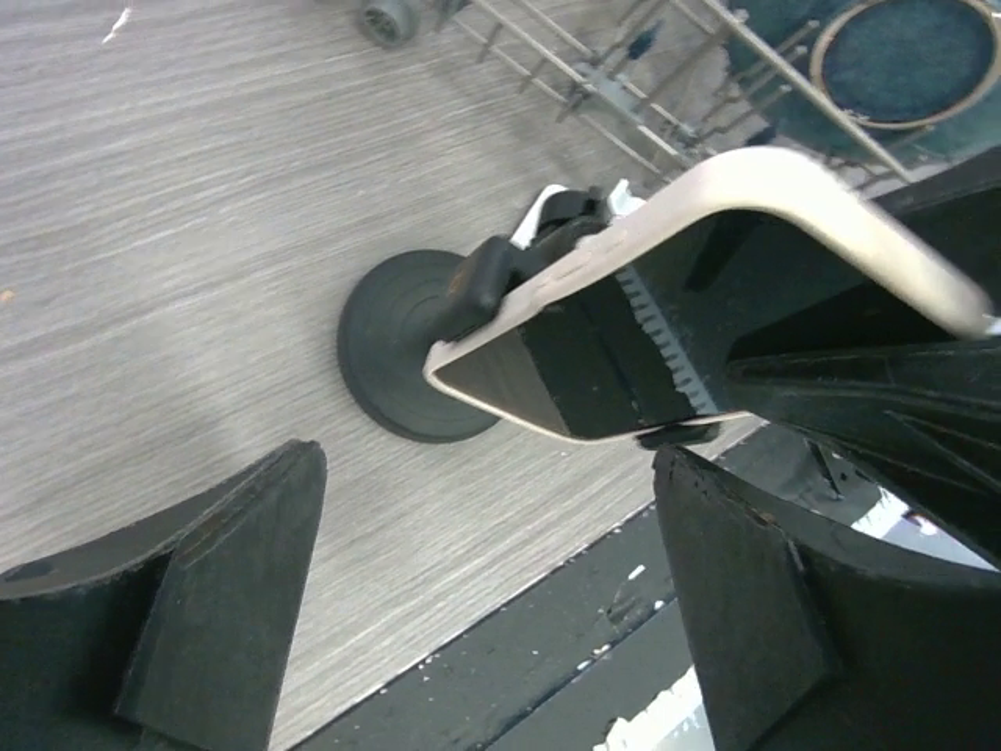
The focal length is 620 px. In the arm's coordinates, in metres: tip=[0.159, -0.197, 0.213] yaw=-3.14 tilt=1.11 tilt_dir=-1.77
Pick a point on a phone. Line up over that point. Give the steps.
Phone: at (613, 344)
Going straight down, the gripper lands at: (350, 477)
Offset right in the picture ≈ 0.027 m
Offset up in the picture ≈ 0.027 m
Picture right, in the arm's axes = (cos(yaw), sin(yaw)) = (cos(-3.14), sin(-3.14)) = (-1.000, -0.002)
Picture up, in the arm's axes = (-sin(yaw), cos(yaw)) = (0.002, -1.000)
Move = offset right × picture right + offset up × picture up = 0.027 × (-1.000, -0.002) + 0.027 × (0.002, -1.000) = (-0.027, -0.027) m
Target = tip + move = (0.159, -0.197) + (-0.027, -0.027) = (0.132, -0.224) m
Length of the move = √((-0.027)² + (-0.027)²) = 0.038 m
Lined up already (within 0.02 m)? 0.038 ≥ 0.02, so no
